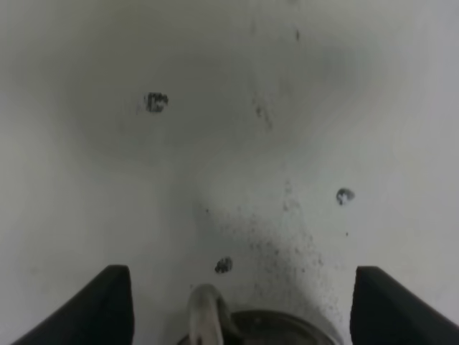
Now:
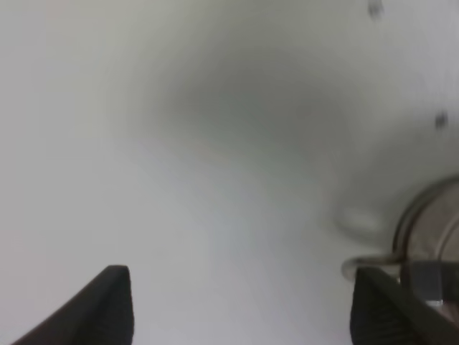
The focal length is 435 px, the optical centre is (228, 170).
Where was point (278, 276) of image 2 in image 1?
out of view
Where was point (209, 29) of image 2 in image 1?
out of view
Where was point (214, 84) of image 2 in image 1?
out of view
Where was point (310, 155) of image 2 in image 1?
[47, 299]
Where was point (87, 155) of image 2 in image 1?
out of view
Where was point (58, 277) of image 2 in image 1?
out of view
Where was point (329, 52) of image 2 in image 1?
[84, 159]
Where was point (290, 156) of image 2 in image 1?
[18, 296]
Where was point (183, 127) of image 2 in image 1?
out of view
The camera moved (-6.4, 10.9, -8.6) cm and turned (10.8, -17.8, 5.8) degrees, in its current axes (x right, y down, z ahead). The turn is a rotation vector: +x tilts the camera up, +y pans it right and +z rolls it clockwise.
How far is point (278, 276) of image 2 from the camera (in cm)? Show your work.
Same point in image 1: out of view, so can't triangulate
Depth ≈ 28.6 cm
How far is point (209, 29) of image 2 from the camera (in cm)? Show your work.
Same point in image 1: out of view, so can't triangulate
Depth ≈ 30.1 cm
